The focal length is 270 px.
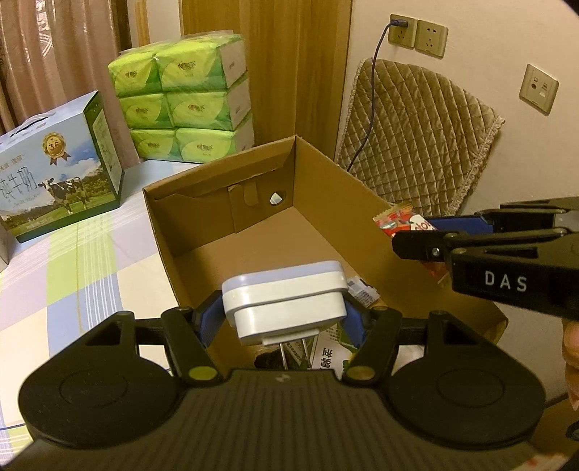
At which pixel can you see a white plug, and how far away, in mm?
(284, 303), 117 mm

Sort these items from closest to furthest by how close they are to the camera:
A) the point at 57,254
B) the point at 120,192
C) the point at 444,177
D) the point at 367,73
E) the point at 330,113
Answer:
the point at 57,254
the point at 120,192
the point at 444,177
the point at 367,73
the point at 330,113

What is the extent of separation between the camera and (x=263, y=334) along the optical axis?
11.3cm

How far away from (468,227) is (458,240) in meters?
0.048

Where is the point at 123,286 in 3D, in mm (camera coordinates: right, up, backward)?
(-225, -78, -330)

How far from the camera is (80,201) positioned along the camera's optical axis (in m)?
0.388

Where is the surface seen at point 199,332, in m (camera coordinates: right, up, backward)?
(-0.032, -0.039, -0.096)

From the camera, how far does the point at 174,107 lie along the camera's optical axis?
0.431 meters

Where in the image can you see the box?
(318, 188)

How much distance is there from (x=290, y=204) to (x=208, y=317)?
33.0 cm

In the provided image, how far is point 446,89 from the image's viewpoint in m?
0.472

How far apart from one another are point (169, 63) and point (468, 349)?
49.5cm

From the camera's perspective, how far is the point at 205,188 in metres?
0.316

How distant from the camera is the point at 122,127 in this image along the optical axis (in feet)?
1.655

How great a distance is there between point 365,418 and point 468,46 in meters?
0.711

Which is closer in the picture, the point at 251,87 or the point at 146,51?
the point at 146,51

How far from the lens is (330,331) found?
23.6cm

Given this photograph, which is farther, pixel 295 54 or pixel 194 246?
pixel 295 54

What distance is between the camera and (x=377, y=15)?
1.766 ft
